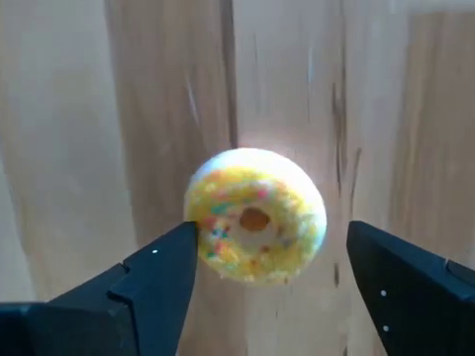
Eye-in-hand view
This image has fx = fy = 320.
1. You're looking through the wrist camera. How would you move to aim straight at the yellow mini donut @ (255, 227)?
Left by 0.7 cm and up by 0.1 cm.
